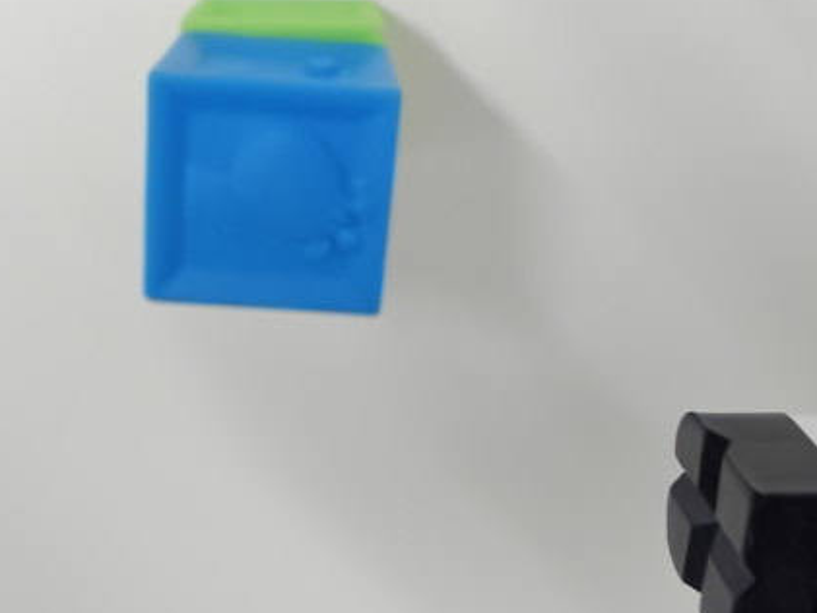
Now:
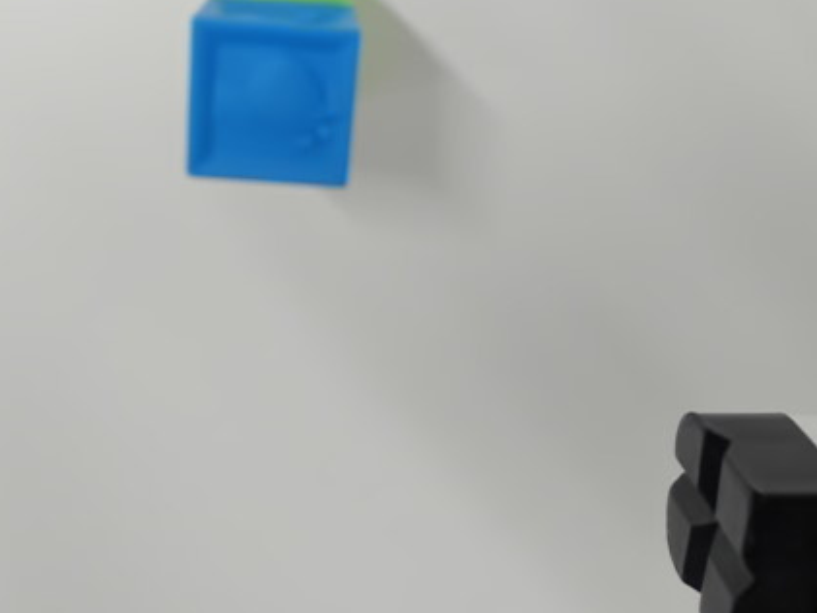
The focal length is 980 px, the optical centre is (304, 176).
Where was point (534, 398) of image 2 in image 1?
[615, 543]
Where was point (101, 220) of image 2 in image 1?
[46, 321]
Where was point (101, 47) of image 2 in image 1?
[41, 96]
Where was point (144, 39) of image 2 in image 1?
[98, 85]
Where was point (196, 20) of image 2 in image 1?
[158, 77]
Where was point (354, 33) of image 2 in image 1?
[391, 93]
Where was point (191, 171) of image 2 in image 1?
[151, 295]
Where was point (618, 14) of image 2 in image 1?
[734, 47]
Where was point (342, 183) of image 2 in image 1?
[375, 309]
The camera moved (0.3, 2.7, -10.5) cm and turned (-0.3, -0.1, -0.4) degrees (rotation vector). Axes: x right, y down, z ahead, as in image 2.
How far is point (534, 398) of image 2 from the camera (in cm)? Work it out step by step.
In image 1: (615, 543)
Lens distortion: small
Corrected for the turn = (615, 543) rotated by (0.3, 0.1, 0.4) degrees = (614, 540)
Parallax in y = 540 - 398 = 142 px
Pixels from centre = 540 - 176 = 364 px
Depth = (focal length × move down - pixels from centre × move ahead) / parallax = (980 × 2.7 - 364 × (-10.5)) / 142 = (2646 - (-3822)) / 142 = 6468 / 142 = 45.5 cm
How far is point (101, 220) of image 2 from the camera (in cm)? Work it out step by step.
In image 1: (46, 321)
Lens distortion: small
Corrected for the turn = (46, 321) rotated by (0.3, 0.1, 0.4) degrees = (47, 314)
Parallax in y = 314 - 220 = 94 px
Pixels from centre = 314 - 176 = 138 px
Depth = (focal length × move down - pixels from centre × move ahead) / parallax = (980 × 2.7 - 138 × (-10.5)) / 94 = (2646 - (-1449)) / 94 = 4095 / 94 = 43.6 cm
